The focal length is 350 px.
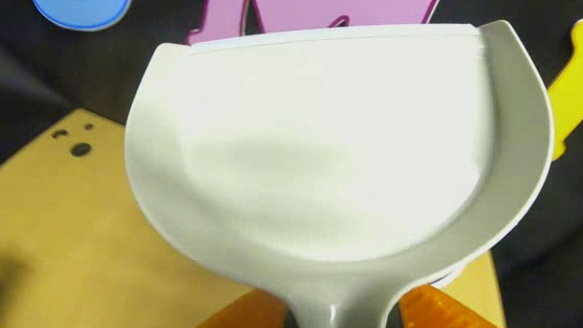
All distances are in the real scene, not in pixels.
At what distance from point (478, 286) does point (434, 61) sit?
49.3 cm

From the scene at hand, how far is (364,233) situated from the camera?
152mm

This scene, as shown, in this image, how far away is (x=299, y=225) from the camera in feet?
0.526

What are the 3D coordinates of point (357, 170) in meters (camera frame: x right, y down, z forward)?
(0.032, 0.004, 0.163)

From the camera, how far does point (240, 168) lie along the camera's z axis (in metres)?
0.175

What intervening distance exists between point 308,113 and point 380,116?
3.7cm

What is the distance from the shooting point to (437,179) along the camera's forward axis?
0.151 meters

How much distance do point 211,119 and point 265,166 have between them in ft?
0.146

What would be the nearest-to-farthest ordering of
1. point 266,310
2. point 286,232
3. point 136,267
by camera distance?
point 266,310 < point 286,232 < point 136,267

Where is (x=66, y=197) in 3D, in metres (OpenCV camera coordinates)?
(-0.467, 0.093, 0.573)

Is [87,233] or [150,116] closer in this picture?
[150,116]

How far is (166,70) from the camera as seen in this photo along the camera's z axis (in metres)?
0.179

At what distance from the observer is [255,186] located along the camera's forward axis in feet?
0.563

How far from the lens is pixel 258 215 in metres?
0.166

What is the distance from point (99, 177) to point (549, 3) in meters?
0.833

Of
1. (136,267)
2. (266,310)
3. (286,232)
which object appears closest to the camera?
(266,310)

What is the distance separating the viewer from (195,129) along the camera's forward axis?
183 millimetres

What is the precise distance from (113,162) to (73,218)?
18.2 cm

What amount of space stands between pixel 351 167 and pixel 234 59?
9.6 centimetres

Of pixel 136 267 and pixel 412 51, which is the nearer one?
pixel 412 51

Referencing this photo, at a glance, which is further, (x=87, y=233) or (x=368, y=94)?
(x=87, y=233)

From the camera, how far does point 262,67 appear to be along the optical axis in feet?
0.589

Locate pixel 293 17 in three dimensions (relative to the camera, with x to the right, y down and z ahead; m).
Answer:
(-0.003, -0.176, 0.326)
